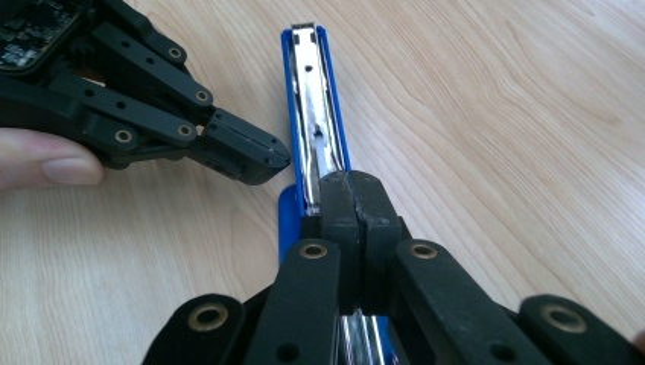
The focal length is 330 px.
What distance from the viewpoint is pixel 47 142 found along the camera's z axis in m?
0.11

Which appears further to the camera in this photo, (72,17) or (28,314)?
(28,314)

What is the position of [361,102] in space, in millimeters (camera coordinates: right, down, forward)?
(25, -50, 207)

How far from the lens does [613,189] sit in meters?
0.18

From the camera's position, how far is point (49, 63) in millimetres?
109

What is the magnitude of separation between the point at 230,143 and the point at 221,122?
1.0 centimetres

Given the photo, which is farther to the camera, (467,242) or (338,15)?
(338,15)

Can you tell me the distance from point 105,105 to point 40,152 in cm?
2.6

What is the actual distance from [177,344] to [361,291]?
45 millimetres

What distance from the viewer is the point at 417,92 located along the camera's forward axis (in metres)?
0.21

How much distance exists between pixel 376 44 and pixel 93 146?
0.18 meters

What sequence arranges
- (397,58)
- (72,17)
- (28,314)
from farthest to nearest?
(397,58) → (28,314) → (72,17)

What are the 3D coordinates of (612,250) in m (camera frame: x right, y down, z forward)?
(0.146, 0.034, 0.165)

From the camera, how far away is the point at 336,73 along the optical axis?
8.55 inches

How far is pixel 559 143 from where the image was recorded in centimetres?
19.2

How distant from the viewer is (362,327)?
11.3 centimetres

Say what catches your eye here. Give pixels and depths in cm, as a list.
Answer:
- stapler [317, 98]: 16.4 cm

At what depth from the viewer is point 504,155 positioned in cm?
18.9
